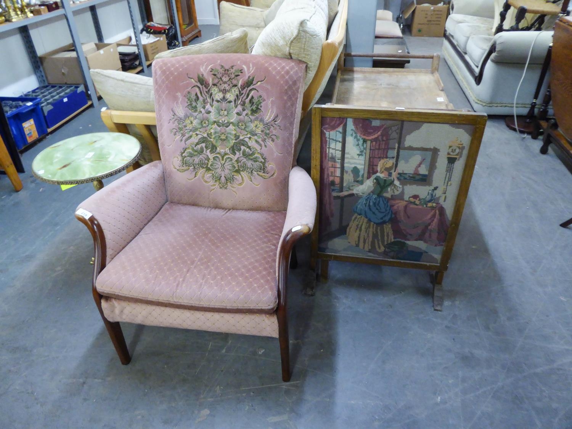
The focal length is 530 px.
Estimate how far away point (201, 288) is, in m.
1.55
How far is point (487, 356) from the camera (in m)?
1.74
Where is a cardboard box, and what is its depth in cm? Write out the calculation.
Location: (70, 63)
Opposite edges: (43, 69), (118, 53)
Apparent size = √((118 − 43)² + (69 − 53)²) = 77 px
Real size ≈ 48.4 cm
Distance from the camera = focal length × real size ÷ apparent size = 530 × 48.4 ÷ 77 = 333.1 cm
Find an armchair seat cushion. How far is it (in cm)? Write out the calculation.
Location: (200, 261)
Opposite edges: (100, 273), (275, 254)
Apparent size = √((275 − 100)² + (273 − 254)²) = 176 px
Real size ≈ 53.8 cm
Distance from the camera = focal length × real size ÷ apparent size = 530 × 53.8 ÷ 176 = 162.0 cm
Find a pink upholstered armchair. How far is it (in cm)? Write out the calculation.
Location: (208, 205)
Opposite edges: (126, 363), (254, 57)
Apparent size = √((254 − 126)² + (363 − 57)²) = 332 px
Real size ≈ 109.0 cm
Distance from the camera = focal length × real size ÷ apparent size = 530 × 109.0 ÷ 332 = 174.0 cm
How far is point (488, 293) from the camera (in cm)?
194.3
